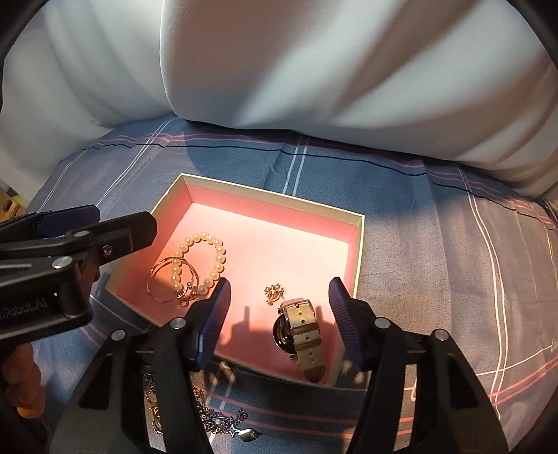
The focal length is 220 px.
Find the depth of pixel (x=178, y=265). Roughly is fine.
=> 8 in
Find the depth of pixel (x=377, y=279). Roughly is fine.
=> 8 in
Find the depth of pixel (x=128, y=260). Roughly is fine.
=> 6 in
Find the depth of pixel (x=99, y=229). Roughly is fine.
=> 3 in
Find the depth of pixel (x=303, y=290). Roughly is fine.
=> 8 in
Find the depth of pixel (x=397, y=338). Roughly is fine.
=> 2 in
